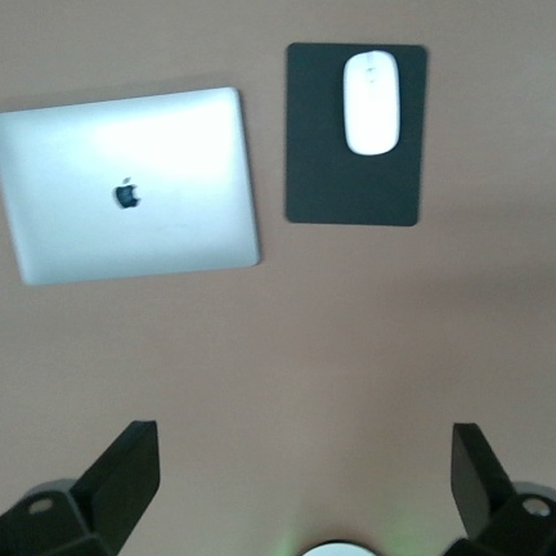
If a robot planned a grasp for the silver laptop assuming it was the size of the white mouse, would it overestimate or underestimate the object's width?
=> underestimate
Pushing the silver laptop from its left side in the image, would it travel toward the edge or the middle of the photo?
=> the middle
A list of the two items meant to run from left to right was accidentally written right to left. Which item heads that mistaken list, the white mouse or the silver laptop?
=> the white mouse
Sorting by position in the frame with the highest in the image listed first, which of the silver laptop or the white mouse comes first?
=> the white mouse
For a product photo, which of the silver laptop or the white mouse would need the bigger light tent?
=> the silver laptop
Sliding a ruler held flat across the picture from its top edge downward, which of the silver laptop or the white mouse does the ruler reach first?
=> the white mouse
